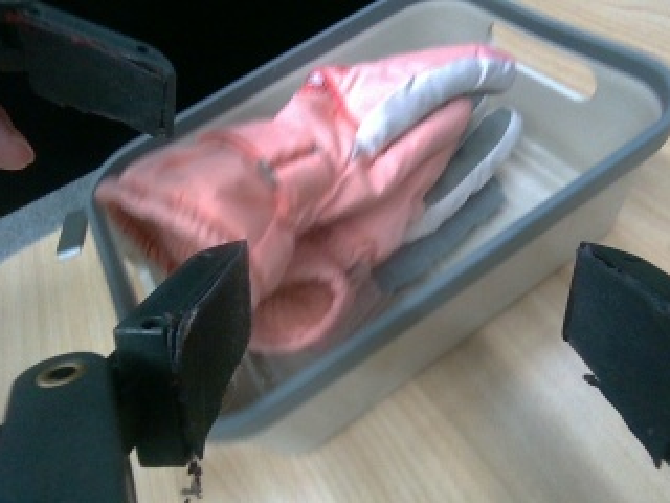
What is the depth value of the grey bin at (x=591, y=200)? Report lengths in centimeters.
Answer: around 18.4cm
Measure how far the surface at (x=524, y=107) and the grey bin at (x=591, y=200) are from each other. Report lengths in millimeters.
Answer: around 130mm
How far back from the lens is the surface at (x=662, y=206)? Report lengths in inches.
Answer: around 10.0in
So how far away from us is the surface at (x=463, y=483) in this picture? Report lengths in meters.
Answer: around 0.206m
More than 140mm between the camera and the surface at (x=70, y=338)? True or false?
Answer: true
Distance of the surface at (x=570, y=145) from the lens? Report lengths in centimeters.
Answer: around 27.3cm
